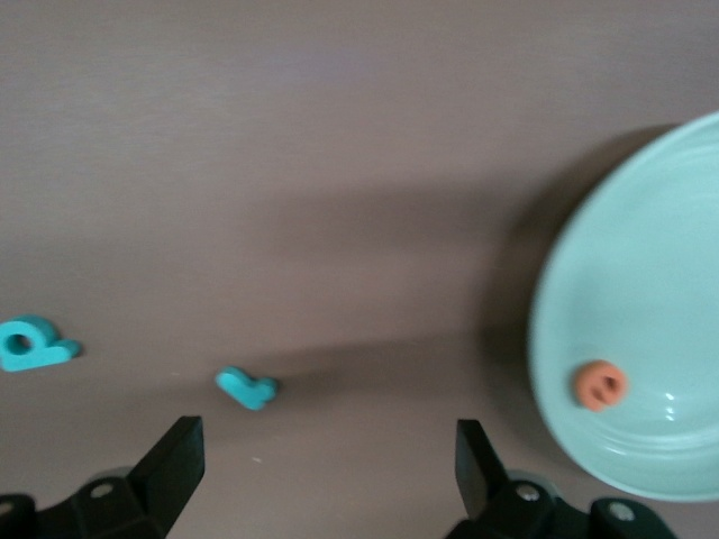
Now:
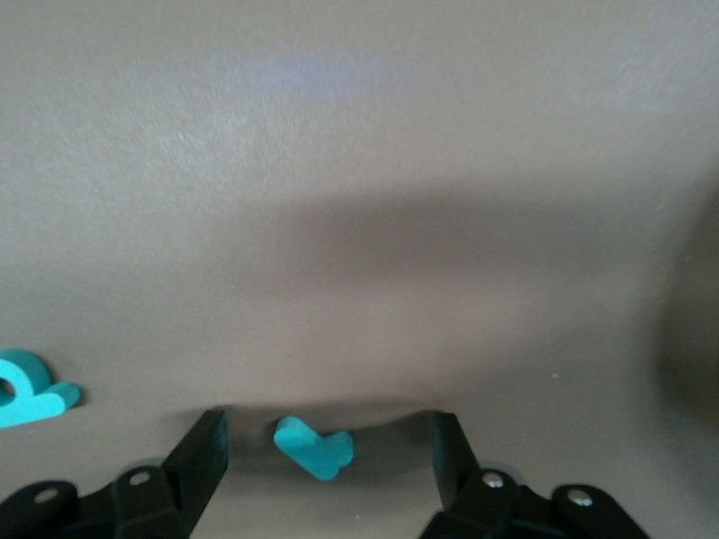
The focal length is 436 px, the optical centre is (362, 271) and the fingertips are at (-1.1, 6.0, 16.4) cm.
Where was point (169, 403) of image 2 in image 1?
[147, 355]
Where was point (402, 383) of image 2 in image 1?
[318, 341]
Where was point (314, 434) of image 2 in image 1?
[247, 380]
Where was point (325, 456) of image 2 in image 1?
[254, 394]
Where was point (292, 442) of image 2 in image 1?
[230, 385]
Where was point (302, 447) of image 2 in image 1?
[238, 388]
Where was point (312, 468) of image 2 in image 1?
[244, 401]
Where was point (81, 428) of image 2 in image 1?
[79, 373]
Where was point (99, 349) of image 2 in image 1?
[97, 314]
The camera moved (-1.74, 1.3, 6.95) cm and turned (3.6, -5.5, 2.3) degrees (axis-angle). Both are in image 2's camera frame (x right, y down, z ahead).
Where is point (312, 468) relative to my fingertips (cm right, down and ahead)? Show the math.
Match in image 1: (244, 401)
Lens distortion: small
Without the rotation = (244, 401) rotated by (-3.6, 5.5, -2.3) degrees = (292, 432)
Parallax in y = 432 − 468 = -36 px
Pixels from centre = 432 − 271 = 161 px
Depth = (focal length × move down − pixels from centre × move ahead) / parallax = (436 × 1.3 − 161 × 6.95) / (-36) = (566.8 − 1118.95) / (-36) = -552.15 / (-36) = 15.3 cm
Right of the camera = (x − centre x) × depth / focal length = (312 − 362) × 15.3 / 436 = -1.8 cm
Down from the camera = (y − centre y) × depth / focal length = (468 − 271) × 15.3 / 436 = 6.9 cm
From the fingertips = (right, down, depth) − fingertips = (-1.8, 6.9, 15.3) − (-1.1, 6.0, 16.4) = (-0.7, 0.9, -1.1) cm
Would closing now pinch that exact spot? yes
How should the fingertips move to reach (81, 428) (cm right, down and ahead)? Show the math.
Match in image 1: (79, 373)
Lens distortion: small
Without the rotation = (79, 373) rotated by (-3.6, 5.5, -2.3) degrees = (136, 406)
Parallax in x = 136 − 81 = 55 px
Pixels from centre = 136 − 362 = -226 px
Depth = (focal length × move right − pixels from centre × move ahead) / parallax = (436 × (-1.74) − (-226) × 6.95) / 55 = (-758.64 − (-1570.7)) / 55 = 812.06 / 55 = 14.8 cm
Right of the camera ≈ -9.7 cm
Down from the camera ≈ 5.4 cm
From the fingertips = (right, down, depth) − fingertips = (-9.7, 5.4, 14.8) − (-1.1, 6.0, 16.4) = (-8.6, -0.6, -1.6) cm
Would closing now pinch that exact spot? no
